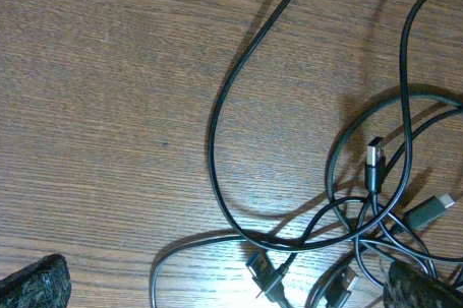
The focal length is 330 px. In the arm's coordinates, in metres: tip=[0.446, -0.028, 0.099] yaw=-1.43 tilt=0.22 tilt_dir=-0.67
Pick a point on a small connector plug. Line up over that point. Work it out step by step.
Small connector plug: pixel (373, 167)
Spot straight below the gripper: (201, 164)
Error right in the image ≈ 0.100 m
Error up in the image ≈ 0.000 m
Image right, in the arm's axes = (cos(yaw), sin(yaw)) = (cos(-1.43), sin(-1.43)) = (0.140, -0.990)
Image up, in the arm's axes = (-sin(yaw), cos(yaw)) = (0.990, 0.140)
Move = error right × image right + error up × image up = 0.100 × (0.140, -0.990) + 0.000 × (0.990, 0.140) = (0.014, -0.099) m
Target = tip + move = (0.446, -0.028) + (0.014, -0.099) = (0.460, -0.127) m
Length of the move = √(0.014² + (-0.099)²) = 0.100 m
Already lined up (within 0.02 m)? 0.100 ≥ 0.02, so no
